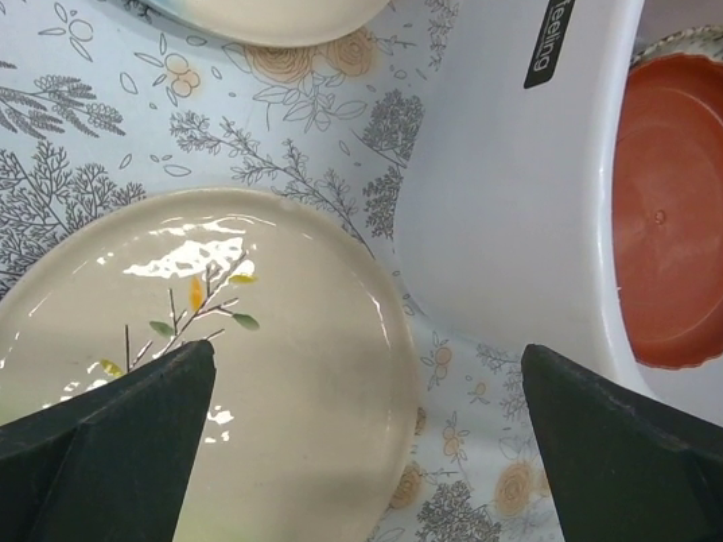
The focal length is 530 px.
| lateral move to align with the speckled plate at pixel [267, 4] | left 5 cm |
| the red plate at pixel [703, 209] L/R of the fingertips | right |
| the cream plate at pixel [311, 422] L/R of the fingertips | left |
| fingertip approach offset of the cream plate at pixel [311, 422] | 4 cm |
